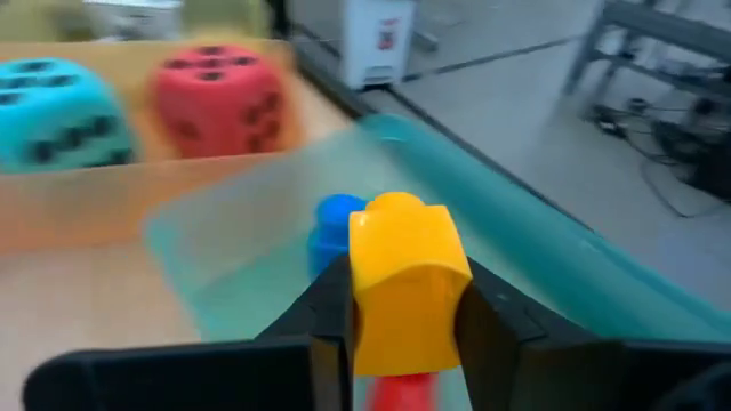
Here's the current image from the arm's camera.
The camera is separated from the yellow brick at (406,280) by 8.5cm.
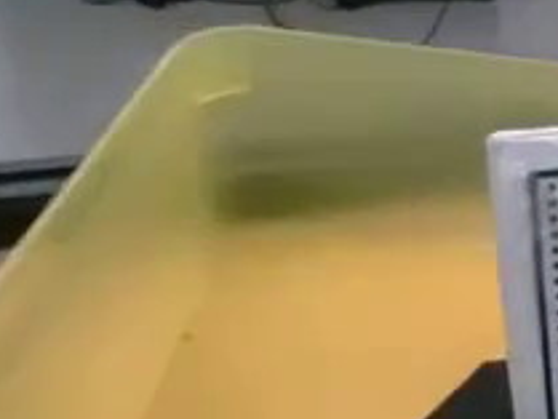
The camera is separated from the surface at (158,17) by 229.4cm.
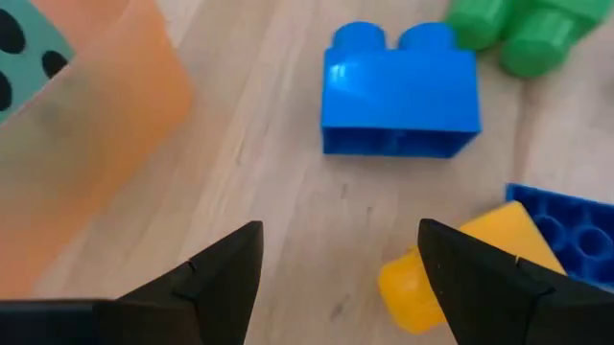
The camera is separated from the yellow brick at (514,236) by 10.8cm.
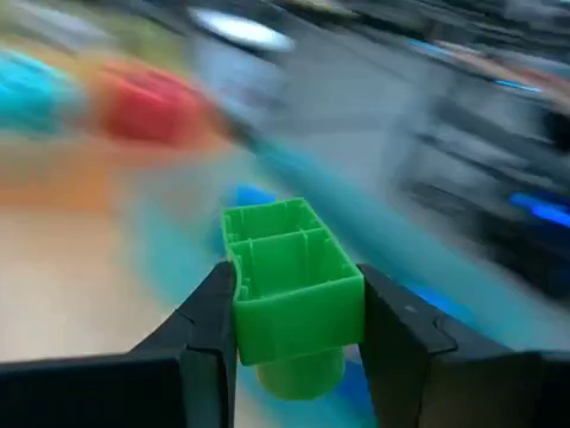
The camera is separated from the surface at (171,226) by 32.6cm.
